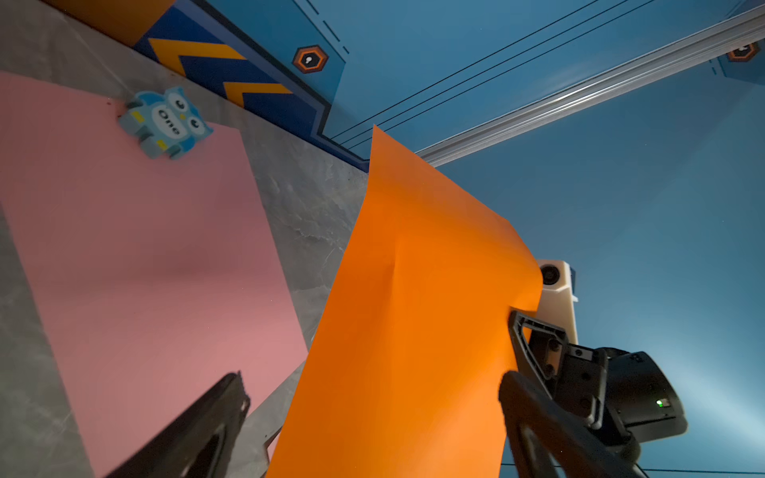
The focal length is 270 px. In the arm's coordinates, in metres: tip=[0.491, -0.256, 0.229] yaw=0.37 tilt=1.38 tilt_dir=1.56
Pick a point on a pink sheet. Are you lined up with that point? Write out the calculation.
Pink sheet: at (144, 255)
Where the gripper would land if lowered vertically: (86, 420)
Gap right in the picture: about -0.020 m (measured parallel to the ground, though from here the point appears right of the landing spot)
Gap up in the picture: about 0.106 m
Picture right, in the arm's axes = (cos(yaw), sin(yaw)) = (cos(0.37), sin(0.37)) = (0.932, 0.362)
Picture up, in the arm's axes = (-sin(yaw), cos(yaw)) = (-0.362, 0.932)
Move = gap right * picture right + gap up * picture up = -0.020 * (0.932, 0.362) + 0.106 * (-0.362, 0.932) = (-0.057, 0.092) m
Goal = tip + move = (0.491, -0.256) + (-0.057, 0.092) = (0.434, -0.164) m
Distance to move = sqrt((-0.057)^2 + 0.092^2) = 0.108 m
Lined up (within 0.02 m)? 0.108 >= 0.02, so no
